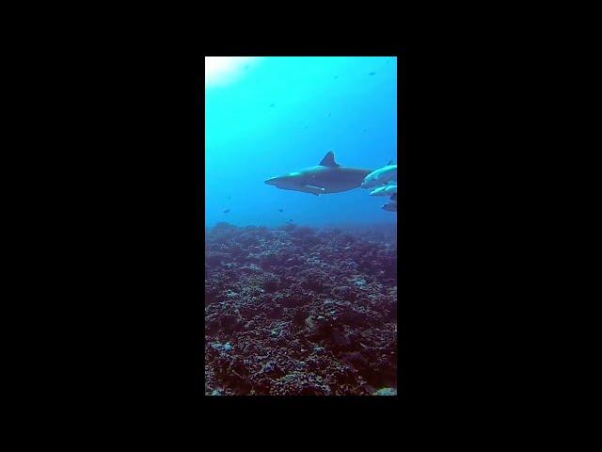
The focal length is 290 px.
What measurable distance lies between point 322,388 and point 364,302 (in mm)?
1562

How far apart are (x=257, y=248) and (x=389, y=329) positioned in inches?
211

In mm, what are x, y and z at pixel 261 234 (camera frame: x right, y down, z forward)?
(-1427, 319, 10219)

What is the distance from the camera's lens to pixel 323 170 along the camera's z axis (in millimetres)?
7234

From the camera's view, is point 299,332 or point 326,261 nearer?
point 299,332

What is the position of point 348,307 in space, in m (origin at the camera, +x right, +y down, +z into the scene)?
(0.55, 0.95, 3.33)

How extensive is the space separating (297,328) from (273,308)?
60 centimetres

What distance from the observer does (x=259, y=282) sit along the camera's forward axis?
181 inches

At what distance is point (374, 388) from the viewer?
2344mm

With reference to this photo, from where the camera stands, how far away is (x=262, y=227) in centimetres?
1257

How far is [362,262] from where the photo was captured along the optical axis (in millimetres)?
5965

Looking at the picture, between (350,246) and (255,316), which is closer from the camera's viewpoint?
(255,316)

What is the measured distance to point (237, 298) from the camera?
12.9 feet

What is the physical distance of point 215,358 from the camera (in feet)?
8.52

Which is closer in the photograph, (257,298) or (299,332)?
(299,332)

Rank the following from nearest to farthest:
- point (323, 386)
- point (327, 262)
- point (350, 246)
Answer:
point (323, 386), point (327, 262), point (350, 246)

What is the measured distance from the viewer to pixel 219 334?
3.03 metres

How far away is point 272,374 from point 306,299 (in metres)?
1.44

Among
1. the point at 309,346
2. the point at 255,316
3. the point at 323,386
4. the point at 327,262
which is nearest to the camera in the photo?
the point at 323,386

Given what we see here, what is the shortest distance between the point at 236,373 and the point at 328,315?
3.81 feet

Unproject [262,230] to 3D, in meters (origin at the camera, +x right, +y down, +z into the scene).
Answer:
(-1.54, 0.17, 11.60)

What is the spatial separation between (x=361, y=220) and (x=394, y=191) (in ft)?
63.7

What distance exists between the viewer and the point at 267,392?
87.6 inches
